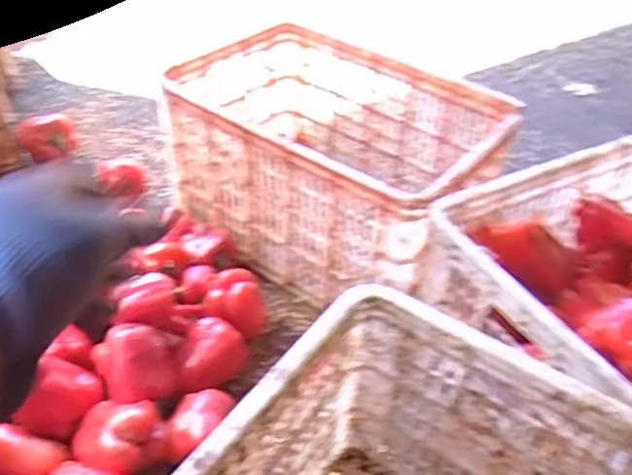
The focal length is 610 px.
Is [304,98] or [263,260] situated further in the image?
[304,98]

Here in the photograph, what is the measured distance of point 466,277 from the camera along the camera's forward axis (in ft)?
2.23

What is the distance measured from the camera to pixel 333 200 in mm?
824

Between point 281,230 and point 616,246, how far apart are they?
1.522ft

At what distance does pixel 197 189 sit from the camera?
100.7 centimetres

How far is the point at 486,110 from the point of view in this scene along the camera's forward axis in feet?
2.99

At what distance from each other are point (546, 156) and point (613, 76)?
28.5 centimetres

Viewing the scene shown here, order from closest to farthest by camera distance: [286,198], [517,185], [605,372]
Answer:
[605,372]
[517,185]
[286,198]

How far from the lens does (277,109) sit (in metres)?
1.17

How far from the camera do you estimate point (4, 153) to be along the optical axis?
1.15 meters

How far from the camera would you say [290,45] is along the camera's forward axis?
1095 millimetres

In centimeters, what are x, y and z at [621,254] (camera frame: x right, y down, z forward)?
(39.0, 2.2, 77.6)

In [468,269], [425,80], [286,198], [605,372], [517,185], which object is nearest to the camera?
[605,372]

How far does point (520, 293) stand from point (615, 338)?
153mm

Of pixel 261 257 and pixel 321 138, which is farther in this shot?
pixel 321 138

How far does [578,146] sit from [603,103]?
0.464 feet

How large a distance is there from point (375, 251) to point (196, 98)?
1.453ft

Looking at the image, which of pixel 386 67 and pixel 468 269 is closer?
pixel 468 269

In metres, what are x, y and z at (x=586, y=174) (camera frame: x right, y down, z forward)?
(0.352, -0.081, 0.790)

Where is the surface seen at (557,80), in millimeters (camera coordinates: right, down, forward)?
(522, -340, 1314)

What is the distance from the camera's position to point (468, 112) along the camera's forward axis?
0.94 m

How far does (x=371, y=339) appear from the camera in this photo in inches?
25.04

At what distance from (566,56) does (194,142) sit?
0.91m
